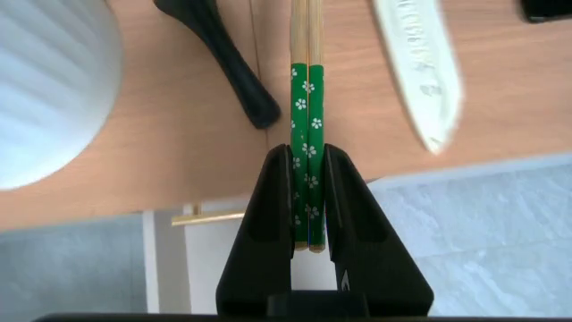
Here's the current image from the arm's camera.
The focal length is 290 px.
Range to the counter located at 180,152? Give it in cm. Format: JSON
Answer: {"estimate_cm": 20}
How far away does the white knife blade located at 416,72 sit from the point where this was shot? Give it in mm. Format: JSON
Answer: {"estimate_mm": 208}
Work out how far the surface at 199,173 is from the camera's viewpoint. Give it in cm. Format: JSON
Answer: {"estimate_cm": 20}
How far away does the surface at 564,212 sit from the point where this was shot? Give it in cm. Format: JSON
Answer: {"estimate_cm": 90}
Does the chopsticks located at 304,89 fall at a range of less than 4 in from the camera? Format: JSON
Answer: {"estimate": false}
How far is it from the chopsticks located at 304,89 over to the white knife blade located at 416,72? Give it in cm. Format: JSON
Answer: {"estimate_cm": 12}
